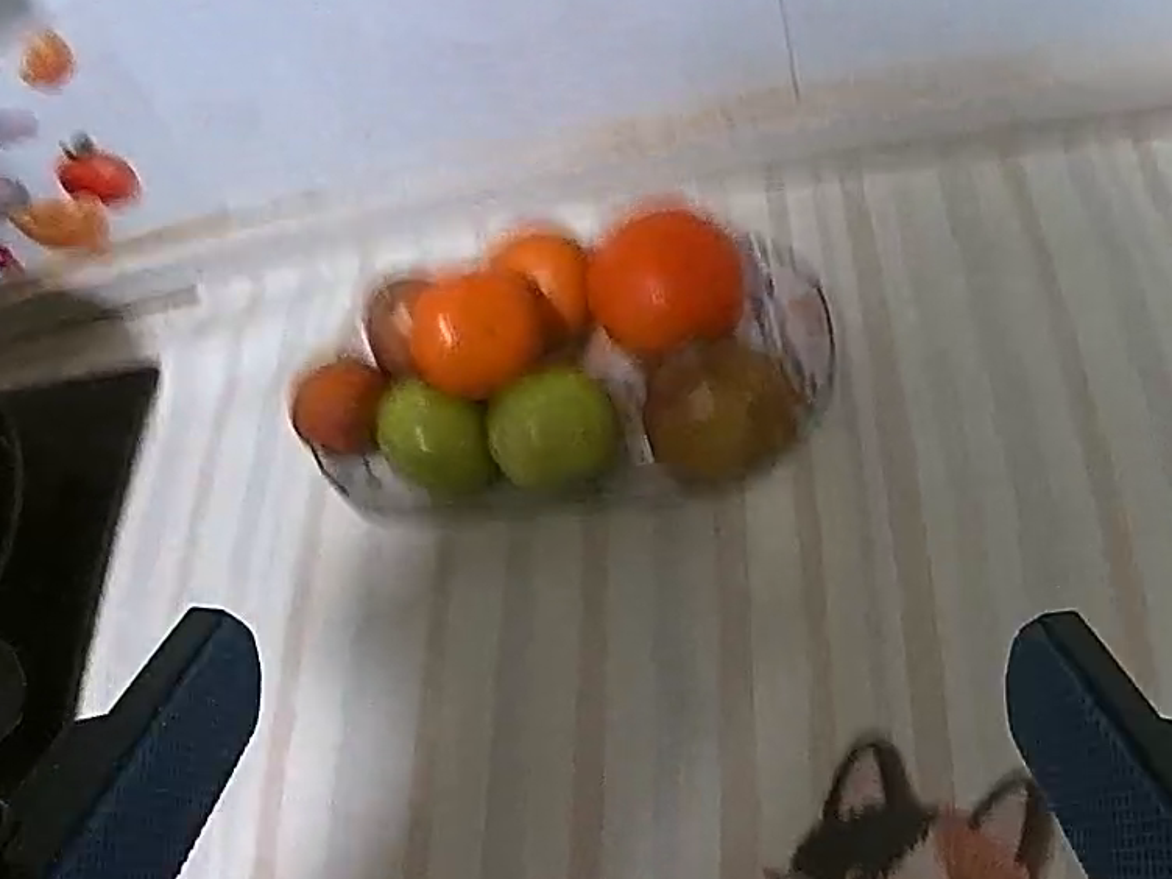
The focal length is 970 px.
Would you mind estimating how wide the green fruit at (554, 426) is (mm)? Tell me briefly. Somewhere near 60mm.
